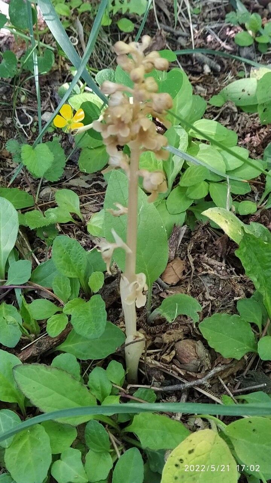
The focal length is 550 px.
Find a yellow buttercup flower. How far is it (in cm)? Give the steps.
Location: (69, 118)
Endpoints: (53, 120), (84, 116)
Size in pixels = sqrt((84 - 53)^2 + (120 - 116)^2) = 31 px
True size ≈ 2.8 cm
Distance = focal length * true size / size in pixels = 550 * 2.8 / 31 = 49.7 cm
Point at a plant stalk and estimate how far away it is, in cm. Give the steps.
Location: (130, 271)
Endpoints: (131, 381), (135, 142)
Size in pixels = sqrt((135 - 131)^2 + (381 - 142)^2) = 239 px
True size ≈ 14.7 cm
Distance = focal length * true size / size in pixels = 550 * 14.7 / 239 = 33.8 cm
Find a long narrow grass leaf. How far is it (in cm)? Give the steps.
Location: (35, 63)
Endpoints: (28, 1), (40, 132)
Size in pixels = sqrt((40 - 28)^2 + (132 - 1)^2) = 132 px
True size ≈ 10.9 cm
Distance = focal length * true size / size in pixels = 550 * 10.9 / 132 = 45.4 cm
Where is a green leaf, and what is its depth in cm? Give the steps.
Location: (144, 227)
Endpoints: (111, 172), (158, 276)
Size in pixels = sqrt((158 - 111)^2 + (276 - 172)^2) = 114 px
True size ≈ 8.2 cm
Distance = focal length * true size / size in pixels = 550 * 8.2 / 114 = 39.6 cm
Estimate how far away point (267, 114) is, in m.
0.509
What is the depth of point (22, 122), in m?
0.535
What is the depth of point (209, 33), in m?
0.625
